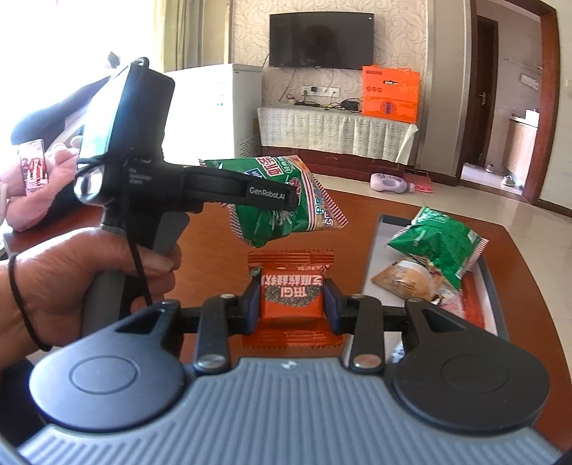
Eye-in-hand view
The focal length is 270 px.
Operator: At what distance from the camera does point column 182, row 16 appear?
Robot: 1.90 meters
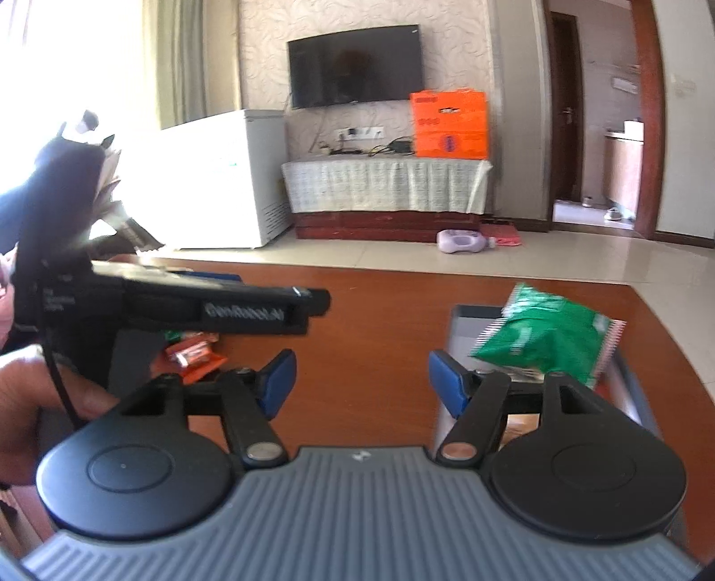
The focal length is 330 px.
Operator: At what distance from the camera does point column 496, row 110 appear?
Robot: 1.77 meters
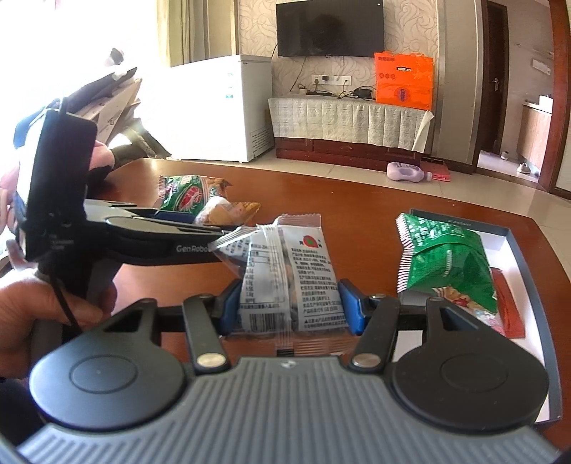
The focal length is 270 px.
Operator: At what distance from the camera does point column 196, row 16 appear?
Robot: 1.99 meters
